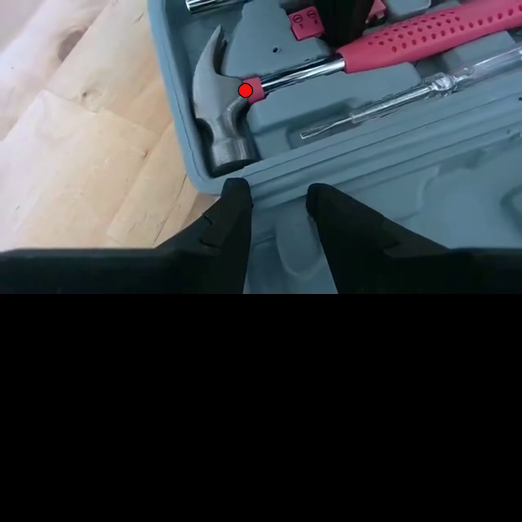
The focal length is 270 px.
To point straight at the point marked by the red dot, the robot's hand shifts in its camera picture up.
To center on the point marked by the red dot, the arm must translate left.
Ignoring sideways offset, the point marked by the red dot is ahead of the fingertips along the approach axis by 20 millimetres.
